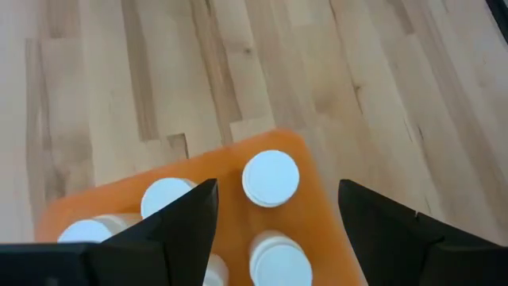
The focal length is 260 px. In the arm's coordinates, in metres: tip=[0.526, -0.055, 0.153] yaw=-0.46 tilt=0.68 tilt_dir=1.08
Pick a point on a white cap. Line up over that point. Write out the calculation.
White cap: at (271, 177)
Where the gripper would land: (270, 204)
Offset right in the picture ≈ 0.001 m
Offset up in the picture ≈ 0.017 m
Picture right, in the arm's axes = (cos(yaw), sin(yaw)) = (cos(-0.46), sin(-0.46)) = (0.896, -0.444)
Picture up, in the arm's axes = (-sin(yaw), cos(yaw)) = (0.444, 0.896)
Move = offset right × picture right + offset up × picture up = 0.001 × (0.896, -0.444) + 0.017 × (0.444, 0.896) = (0.008, 0.015) m
New position = tip + move = (0.526, -0.055) + (0.008, 0.015) = (0.534, -0.040) m
Distance to move = √(0.008² + 0.015²) = 0.017 m
Already lined up (within 0.02 m)? 0.017 < 0.02, so yes
